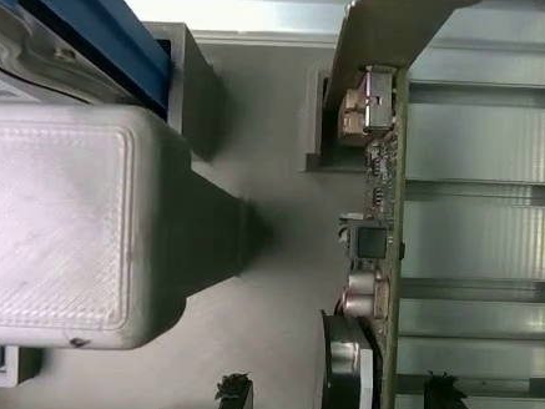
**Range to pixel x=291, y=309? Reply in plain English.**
Roughly 19.2 cm.

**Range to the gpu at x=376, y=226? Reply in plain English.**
Roughly 12.2 cm.

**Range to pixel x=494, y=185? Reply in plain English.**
Roughly 19.2 cm.

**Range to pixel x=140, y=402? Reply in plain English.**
Roughly 19.3 cm.

